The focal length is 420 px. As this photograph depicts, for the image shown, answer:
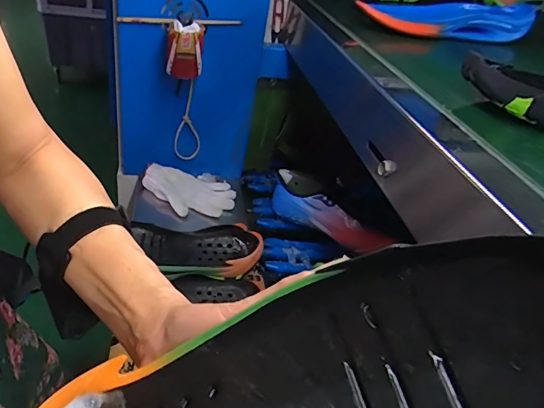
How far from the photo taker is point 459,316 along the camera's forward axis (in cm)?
17.1

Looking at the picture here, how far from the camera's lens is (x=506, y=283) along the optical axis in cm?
16.1

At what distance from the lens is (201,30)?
2.457 ft

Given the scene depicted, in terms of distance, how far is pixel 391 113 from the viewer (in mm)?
448

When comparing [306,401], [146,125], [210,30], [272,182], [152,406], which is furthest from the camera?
[272,182]

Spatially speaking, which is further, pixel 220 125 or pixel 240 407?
pixel 220 125

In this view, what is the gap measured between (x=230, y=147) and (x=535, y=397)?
33.48 inches

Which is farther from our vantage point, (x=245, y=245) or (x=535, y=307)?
(x=245, y=245)

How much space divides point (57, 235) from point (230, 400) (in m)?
0.187

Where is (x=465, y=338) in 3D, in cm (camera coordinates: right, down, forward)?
(6.7, 4.8, 16.5)

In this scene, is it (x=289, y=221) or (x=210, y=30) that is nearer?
(x=210, y=30)

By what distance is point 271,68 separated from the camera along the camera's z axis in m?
0.861

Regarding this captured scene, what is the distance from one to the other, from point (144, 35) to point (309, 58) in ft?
1.097

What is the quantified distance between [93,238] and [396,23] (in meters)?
0.599

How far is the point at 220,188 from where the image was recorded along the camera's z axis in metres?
0.927

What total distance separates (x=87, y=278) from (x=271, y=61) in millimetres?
686

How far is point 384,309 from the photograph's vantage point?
0.190m

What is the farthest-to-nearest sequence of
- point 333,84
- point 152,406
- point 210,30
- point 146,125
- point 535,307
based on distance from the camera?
point 146,125, point 210,30, point 333,84, point 152,406, point 535,307

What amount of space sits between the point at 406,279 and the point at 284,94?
0.781m

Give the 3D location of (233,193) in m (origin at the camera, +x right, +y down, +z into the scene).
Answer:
(-0.089, -0.024, 0.913)

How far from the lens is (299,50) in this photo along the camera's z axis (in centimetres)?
76.9

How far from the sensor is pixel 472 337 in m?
0.164

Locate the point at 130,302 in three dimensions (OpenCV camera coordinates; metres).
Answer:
(-0.092, 0.064, 0.258)
